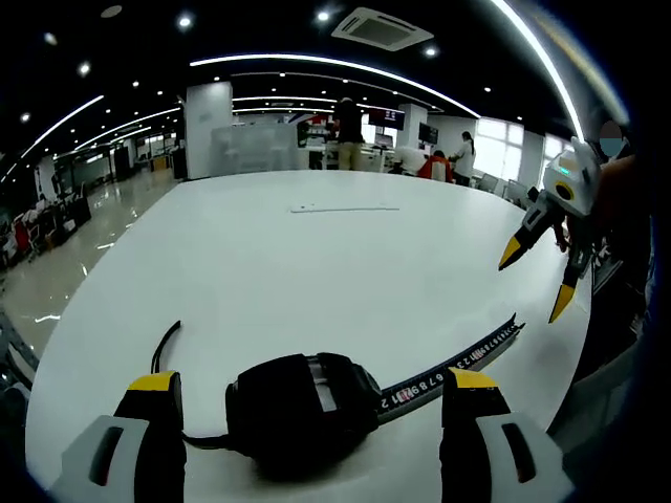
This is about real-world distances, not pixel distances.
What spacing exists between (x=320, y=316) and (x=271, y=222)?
10.27 inches

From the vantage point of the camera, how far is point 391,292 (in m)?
0.262

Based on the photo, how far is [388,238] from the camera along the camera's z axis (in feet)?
1.263

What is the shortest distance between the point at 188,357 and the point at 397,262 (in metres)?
0.296

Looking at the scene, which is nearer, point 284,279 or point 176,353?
point 176,353

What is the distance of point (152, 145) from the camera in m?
3.839

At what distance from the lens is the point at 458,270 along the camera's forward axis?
1.007 ft

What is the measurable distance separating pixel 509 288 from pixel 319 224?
363mm

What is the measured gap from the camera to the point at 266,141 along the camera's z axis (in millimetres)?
1034

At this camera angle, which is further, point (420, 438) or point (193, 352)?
point (193, 352)

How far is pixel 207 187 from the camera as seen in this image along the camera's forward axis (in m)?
0.709

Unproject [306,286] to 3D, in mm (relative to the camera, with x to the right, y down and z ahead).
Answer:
(-22, 25, 268)

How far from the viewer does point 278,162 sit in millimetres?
1083

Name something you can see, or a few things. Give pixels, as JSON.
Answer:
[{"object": "case", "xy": [305, 407]}]

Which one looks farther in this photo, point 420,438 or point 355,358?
point 355,358

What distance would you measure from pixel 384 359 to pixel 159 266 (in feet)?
1.135

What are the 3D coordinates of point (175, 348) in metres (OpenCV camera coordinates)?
(-0.149, 0.083, 0.175)

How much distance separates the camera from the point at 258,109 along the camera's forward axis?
464.2 centimetres
